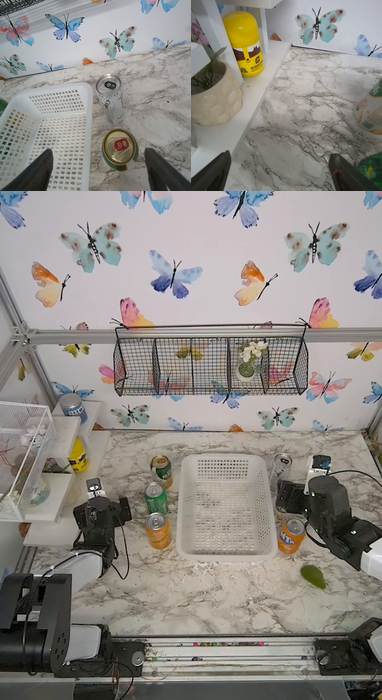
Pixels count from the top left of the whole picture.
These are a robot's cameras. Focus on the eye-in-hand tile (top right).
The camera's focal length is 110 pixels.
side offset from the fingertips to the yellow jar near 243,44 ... 70 millimeters to the left.
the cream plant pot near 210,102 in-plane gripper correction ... 100 millimeters to the left / 10 millimeters up.
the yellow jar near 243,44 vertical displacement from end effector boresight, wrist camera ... 79 millimeters up.
